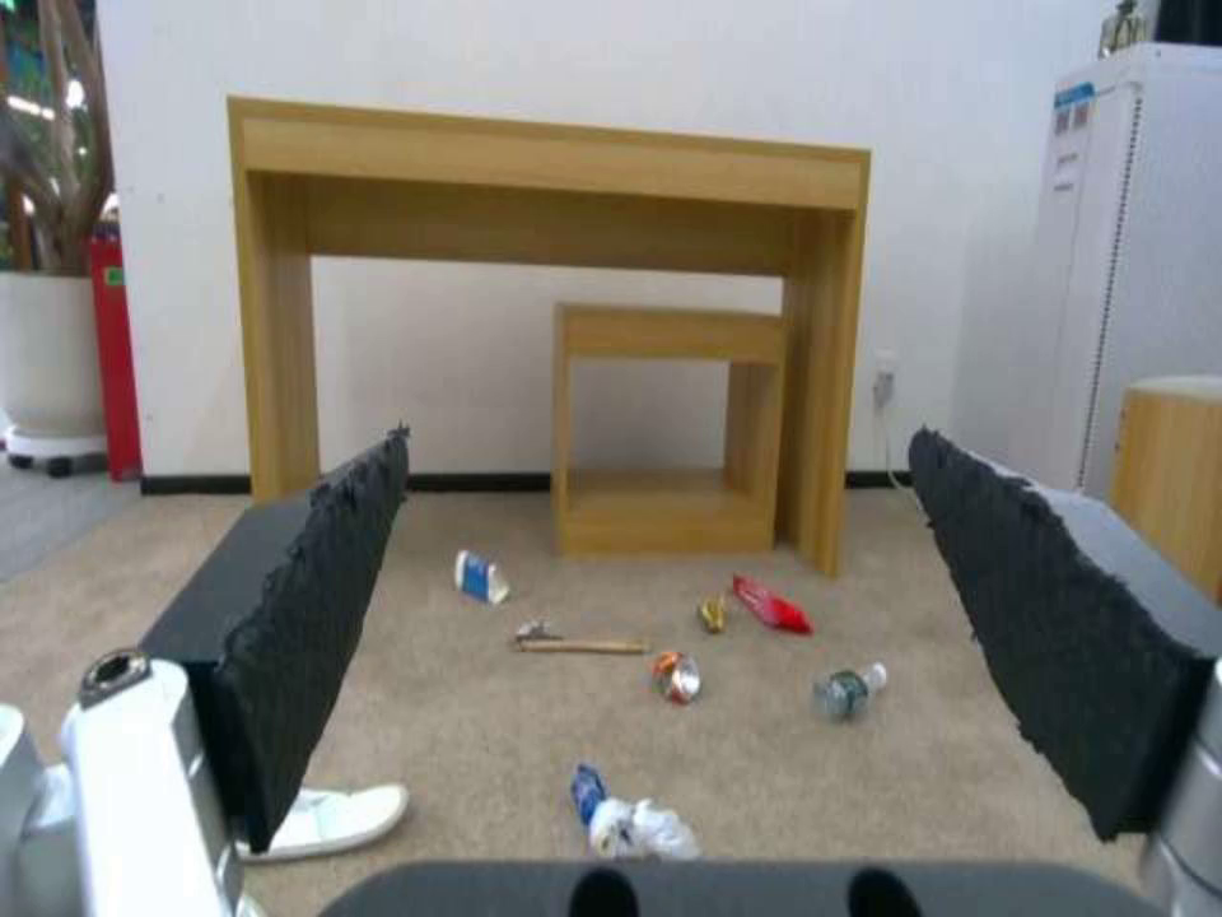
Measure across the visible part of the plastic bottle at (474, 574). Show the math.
True size ≈ 13.2 cm
Edge pixels: (455, 565), (508, 591)
Size in pixels = √((508 − 455)² + (591 − 565)²) = 59 px
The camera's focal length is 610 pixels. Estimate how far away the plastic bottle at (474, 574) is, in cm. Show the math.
Depth = focal length × true size / size in pixels = 610 × 13.2 / 59 = 136.5 cm
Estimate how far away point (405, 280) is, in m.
1.867
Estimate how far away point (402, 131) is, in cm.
123.3
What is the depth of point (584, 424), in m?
2.006
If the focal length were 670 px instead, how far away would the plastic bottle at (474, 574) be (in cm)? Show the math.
Depth = focal length × true size / size in pixels = 670 × 13.2 / 59 = 149.9 cm
